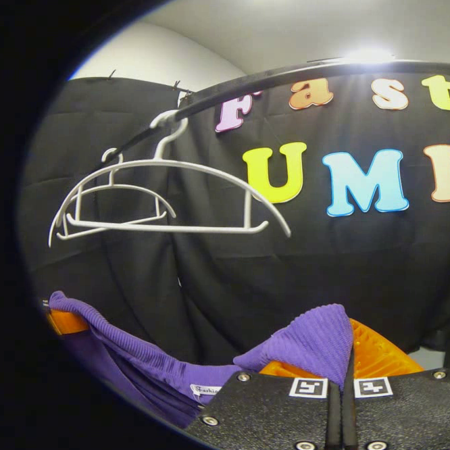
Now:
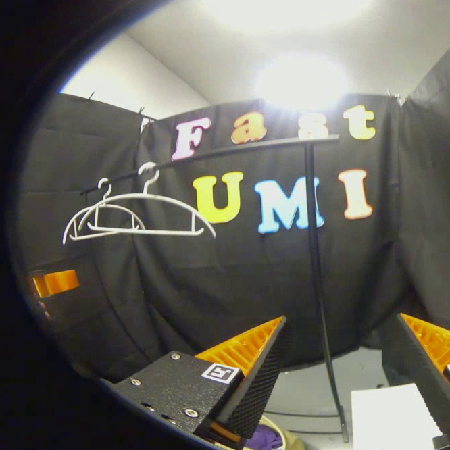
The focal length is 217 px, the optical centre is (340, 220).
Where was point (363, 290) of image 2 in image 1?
[442, 287]
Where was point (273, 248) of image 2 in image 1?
[345, 236]
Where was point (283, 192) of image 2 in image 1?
[359, 166]
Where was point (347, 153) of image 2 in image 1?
[432, 124]
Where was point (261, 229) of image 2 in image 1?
[330, 211]
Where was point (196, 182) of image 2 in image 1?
[246, 154]
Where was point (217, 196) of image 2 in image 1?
[274, 172]
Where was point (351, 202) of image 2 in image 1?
[440, 182]
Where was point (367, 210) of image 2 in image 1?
out of view
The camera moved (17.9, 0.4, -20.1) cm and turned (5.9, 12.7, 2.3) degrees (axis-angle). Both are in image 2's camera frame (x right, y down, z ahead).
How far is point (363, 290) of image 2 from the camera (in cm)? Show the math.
In image 1: (442, 287)
Lens distortion: too large to triangulate
Depth ≈ 123.3 cm
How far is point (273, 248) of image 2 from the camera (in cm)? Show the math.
In image 1: (345, 236)
Lens distortion: too large to triangulate
Depth ≈ 110.8 cm
